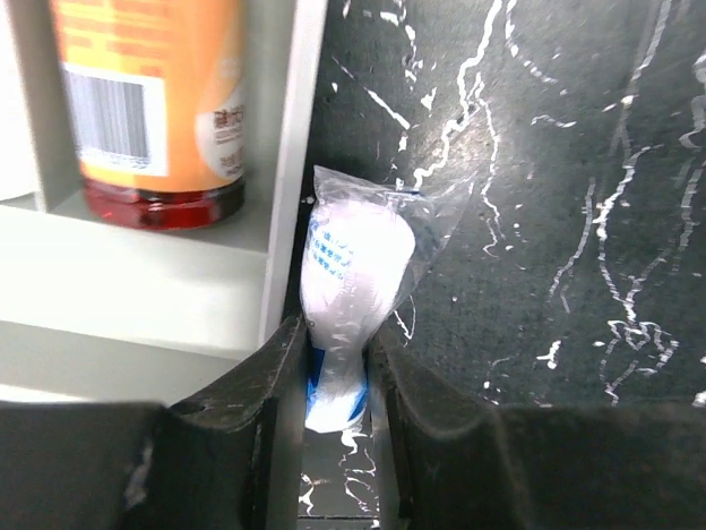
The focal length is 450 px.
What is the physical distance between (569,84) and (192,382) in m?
0.178

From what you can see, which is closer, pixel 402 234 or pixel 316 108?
pixel 402 234

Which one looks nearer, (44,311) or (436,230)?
(436,230)

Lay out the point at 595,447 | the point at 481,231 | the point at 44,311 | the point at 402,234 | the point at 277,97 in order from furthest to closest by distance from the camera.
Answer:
the point at 44,311
the point at 481,231
the point at 277,97
the point at 402,234
the point at 595,447

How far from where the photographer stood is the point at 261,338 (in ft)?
0.485

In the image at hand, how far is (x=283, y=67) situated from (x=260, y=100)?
0.041 feet

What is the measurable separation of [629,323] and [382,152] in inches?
4.95

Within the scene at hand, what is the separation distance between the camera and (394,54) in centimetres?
13.3

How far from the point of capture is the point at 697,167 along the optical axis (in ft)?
0.486

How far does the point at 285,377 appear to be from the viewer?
0.093 metres

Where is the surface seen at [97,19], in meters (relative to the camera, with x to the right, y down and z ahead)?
(-0.053, -0.051, 0.090)

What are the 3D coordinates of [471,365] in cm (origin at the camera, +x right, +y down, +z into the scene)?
(5.3, 4.5, 19.8)

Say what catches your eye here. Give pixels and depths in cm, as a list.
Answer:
- divided tray [290,164]: 11.5 cm
- bagged white-and-blue container [352,266]: 11.7 cm

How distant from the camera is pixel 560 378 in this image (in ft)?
0.660

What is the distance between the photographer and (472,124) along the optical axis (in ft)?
0.468

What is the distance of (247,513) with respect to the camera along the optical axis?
6.6 centimetres

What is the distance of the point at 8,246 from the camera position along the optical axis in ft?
0.556

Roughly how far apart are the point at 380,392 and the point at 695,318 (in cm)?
15.5
